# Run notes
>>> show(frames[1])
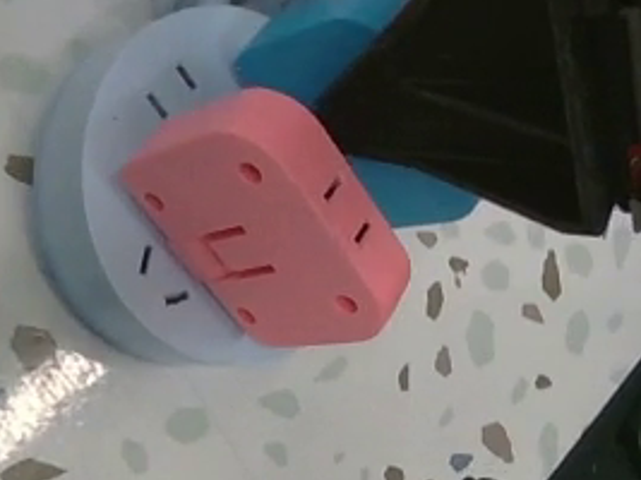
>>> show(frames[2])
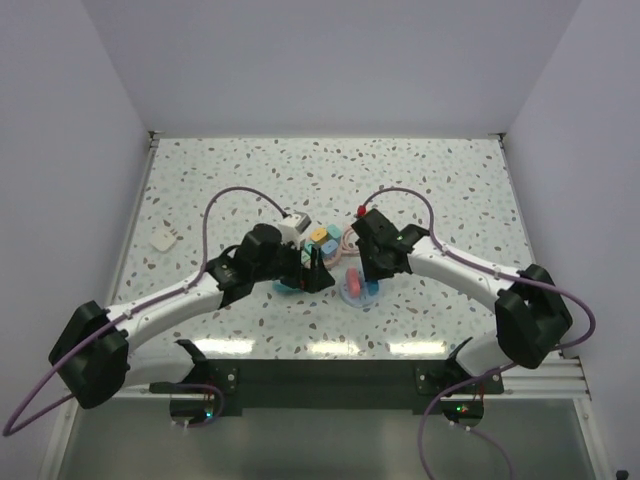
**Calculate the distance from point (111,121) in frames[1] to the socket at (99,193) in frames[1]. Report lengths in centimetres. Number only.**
1.8

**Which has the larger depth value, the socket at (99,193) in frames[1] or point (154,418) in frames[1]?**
point (154,418) in frames[1]

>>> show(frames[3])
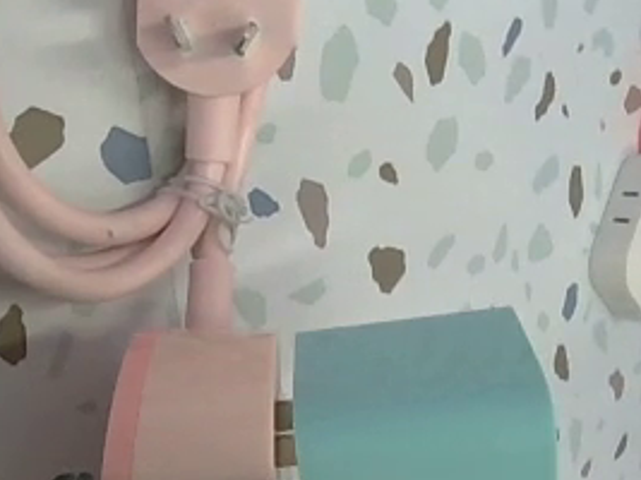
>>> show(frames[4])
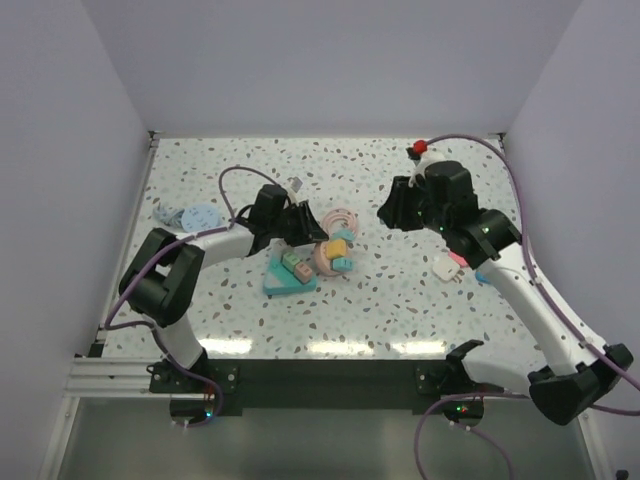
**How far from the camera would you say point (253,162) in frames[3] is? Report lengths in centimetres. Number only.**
24.3

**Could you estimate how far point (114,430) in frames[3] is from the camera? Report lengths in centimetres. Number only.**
14.9

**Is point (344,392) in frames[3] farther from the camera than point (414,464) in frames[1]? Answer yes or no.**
No.

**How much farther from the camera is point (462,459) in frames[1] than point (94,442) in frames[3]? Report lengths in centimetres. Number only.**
13.9

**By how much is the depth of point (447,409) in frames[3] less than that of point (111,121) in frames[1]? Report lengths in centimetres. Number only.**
8.4

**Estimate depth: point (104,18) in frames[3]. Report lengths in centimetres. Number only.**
20.4

